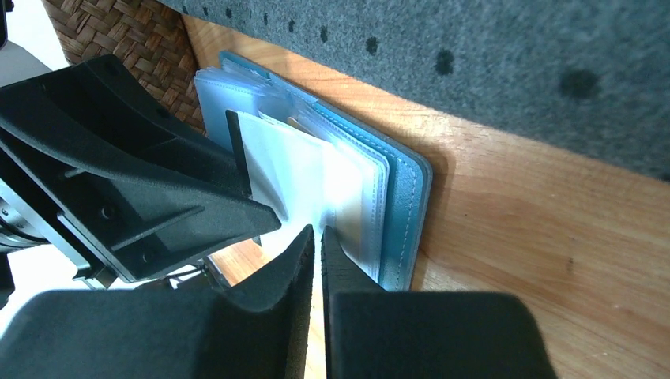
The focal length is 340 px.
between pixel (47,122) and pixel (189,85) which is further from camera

That would be pixel (189,85).

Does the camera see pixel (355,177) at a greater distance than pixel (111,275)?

No.

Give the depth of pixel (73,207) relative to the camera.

Depth: 14.8 cm.

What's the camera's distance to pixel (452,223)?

Approximately 10.2 cm.

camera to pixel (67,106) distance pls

I'd say 16.1 cm.

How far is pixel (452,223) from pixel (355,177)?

Somewhere around 3.6 cm.

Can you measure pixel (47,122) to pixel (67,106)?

Roughly 2.7 cm in a straight line.

